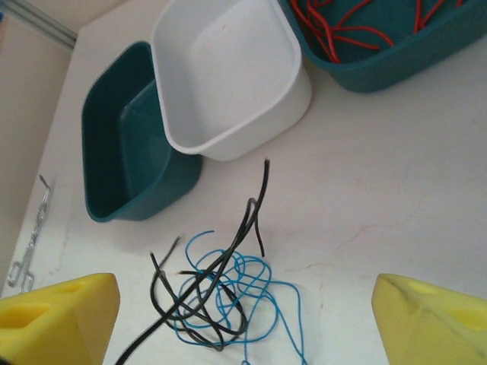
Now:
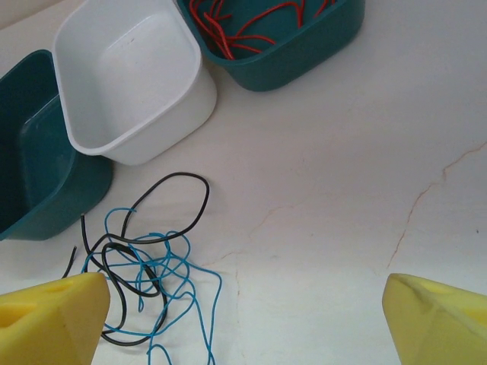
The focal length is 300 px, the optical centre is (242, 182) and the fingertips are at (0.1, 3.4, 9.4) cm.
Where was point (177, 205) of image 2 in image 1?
[264, 208]
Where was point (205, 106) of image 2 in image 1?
[299, 106]
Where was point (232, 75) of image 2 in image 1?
[333, 76]
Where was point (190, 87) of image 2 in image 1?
[286, 93]
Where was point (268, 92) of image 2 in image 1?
[372, 93]
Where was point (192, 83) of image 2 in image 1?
[288, 89]
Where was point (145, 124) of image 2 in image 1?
[239, 128]
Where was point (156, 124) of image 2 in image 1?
[249, 127]
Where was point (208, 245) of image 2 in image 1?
[294, 252]
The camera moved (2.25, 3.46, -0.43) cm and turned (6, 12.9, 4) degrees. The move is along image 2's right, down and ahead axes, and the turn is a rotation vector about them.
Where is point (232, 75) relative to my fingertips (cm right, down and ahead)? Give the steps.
Same point in image 1: (333, 76)
Lens distortion: small
Without the rotation = (333, 76) rotated by (-6, -12.9, -4) degrees = (255, 110)
Disparity in y = 110 − 75 = 35 px
Pixels from centre = 110 − 182 = -72 px
Depth = (focal length × move down − pixels from centre × move ahead) ÷ disparity = (300 × 3.46 − (-72) × (-0.43)) ÷ 35 = (1038 − 30.96) ÷ 35 = 1007.04 ÷ 35 = 28.8 cm
Right of the camera = (x − centre x) × depth ÷ focal length = (232 − 242) × 28.8 ÷ 300 = -1.0 cm
Down from the camera = (y − centre y) × depth ÷ focal length = (75 − 182) × 28.8 ÷ 300 = -10.3 cm
Offset = (right, down, depth) − fingertips = (-1.0, -10.3, 28.8) − (0.1, 3.4, 9.4) = (-1.1, -13.7, 19.4) cm
Would closing now pinch that exact spot? no
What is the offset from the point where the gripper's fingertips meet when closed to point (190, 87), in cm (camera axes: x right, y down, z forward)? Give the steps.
Same point in image 1: (286, 93)
Lens distortion: small
Without the rotation = (286, 93) rotated by (-6, -12.9, -4) degrees = (213, 126)
Disparity in y = 126 − 87 = 39 px
Pixels from centre = 126 − 182 = -56 px
Depth = (focal length × move down − pixels from centre × move ahead) ÷ disparity = (300 × 3.46 − (-56) × (-0.43)) ÷ 39 = (1038 − 24.08) ÷ 39 = 1013.92 ÷ 39 = 26.0 cm
Right of the camera = (x − centre x) × depth ÷ focal length = (190 − 242) × 26.0 ÷ 300 = -4.5 cm
Down from the camera = (y − centre y) × depth ÷ focal length = (87 − 182) × 26.0 ÷ 300 = -8.2 cm
Offset = (right, down, depth) − fingertips = (-4.5, -8.2, 26.0) − (0.1, 3.4, 9.4) = (-4.6, -11.6, 16.6) cm
Would closing now pinch that exact spot? no
